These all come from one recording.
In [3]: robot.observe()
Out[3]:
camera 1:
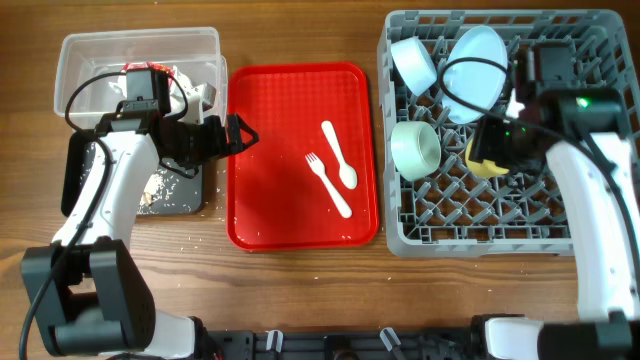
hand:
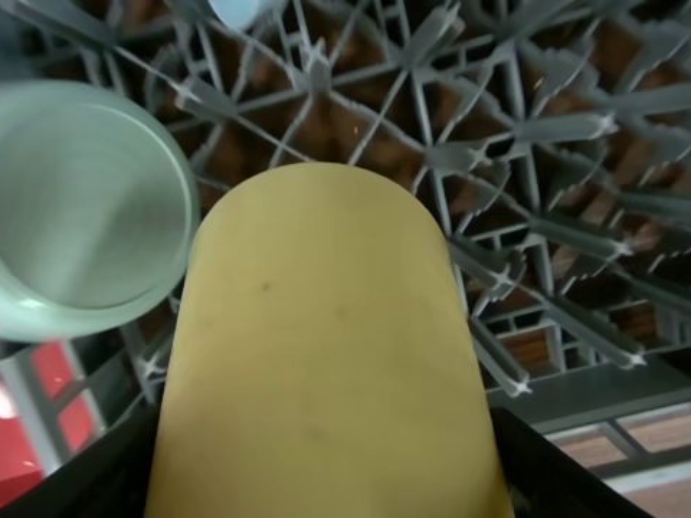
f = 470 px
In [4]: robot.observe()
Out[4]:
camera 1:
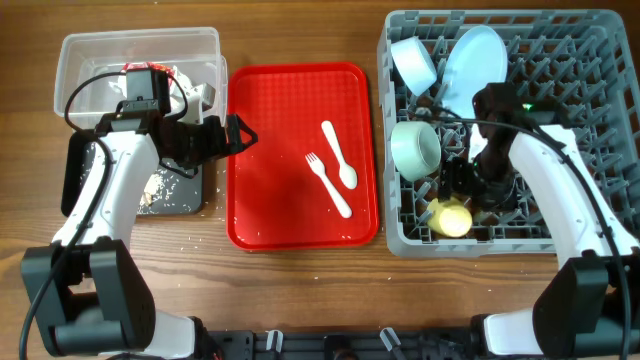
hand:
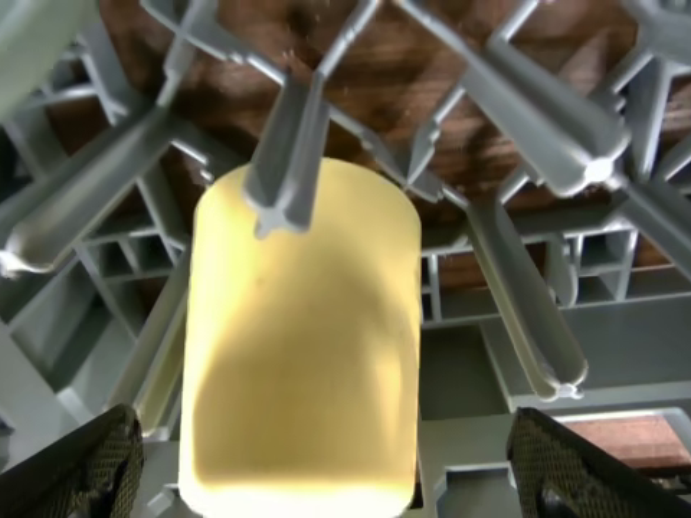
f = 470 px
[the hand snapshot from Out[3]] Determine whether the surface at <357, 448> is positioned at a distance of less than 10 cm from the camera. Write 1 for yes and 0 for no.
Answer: 1
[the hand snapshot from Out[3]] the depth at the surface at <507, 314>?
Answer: It's roughly 28.4 cm from the lens.
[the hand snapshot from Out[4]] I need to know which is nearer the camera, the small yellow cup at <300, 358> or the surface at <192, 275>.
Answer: The small yellow cup at <300, 358> is closer to the camera.
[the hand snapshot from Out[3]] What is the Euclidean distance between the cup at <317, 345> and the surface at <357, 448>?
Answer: It's about 1.7 cm.
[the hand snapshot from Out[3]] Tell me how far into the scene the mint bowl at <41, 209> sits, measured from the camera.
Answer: 16.3 cm, roughly.
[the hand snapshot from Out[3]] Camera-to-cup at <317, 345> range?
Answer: 7.6 cm, roughly.
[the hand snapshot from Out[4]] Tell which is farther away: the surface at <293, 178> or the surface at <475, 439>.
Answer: The surface at <475, 439> lies farther out.
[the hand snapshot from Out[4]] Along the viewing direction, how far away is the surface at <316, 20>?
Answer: 14.5 cm, roughly.
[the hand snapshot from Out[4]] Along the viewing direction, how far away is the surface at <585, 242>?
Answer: It's about 18.3 cm away.
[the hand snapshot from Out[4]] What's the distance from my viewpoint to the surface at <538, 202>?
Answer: 17.5 cm or so.
